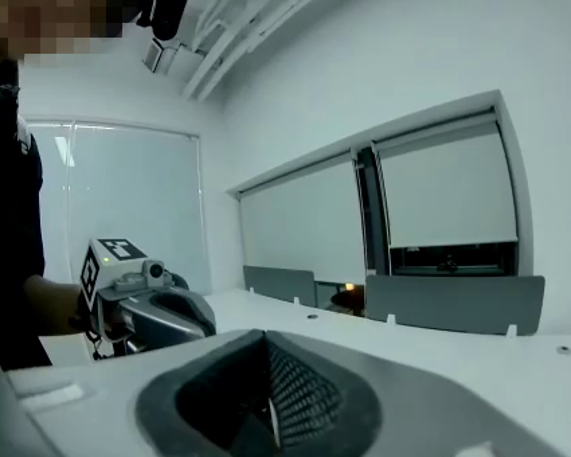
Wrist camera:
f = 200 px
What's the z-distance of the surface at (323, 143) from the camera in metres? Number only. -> 1.23
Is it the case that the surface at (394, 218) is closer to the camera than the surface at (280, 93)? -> Yes.
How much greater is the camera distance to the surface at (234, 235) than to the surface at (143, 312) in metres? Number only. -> 1.92
